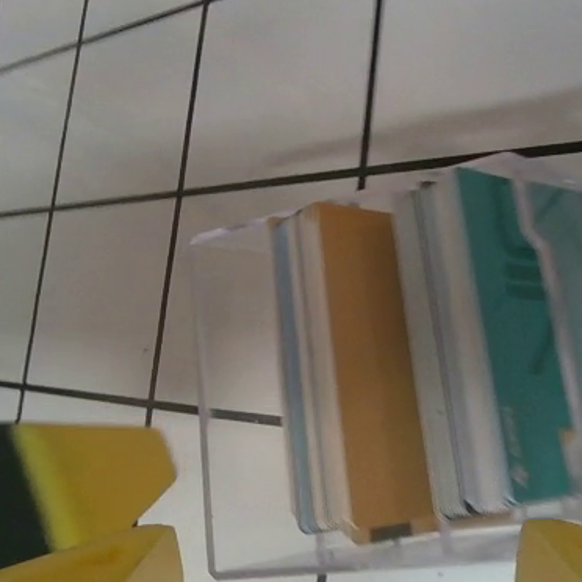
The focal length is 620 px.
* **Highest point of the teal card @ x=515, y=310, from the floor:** 0.056 m
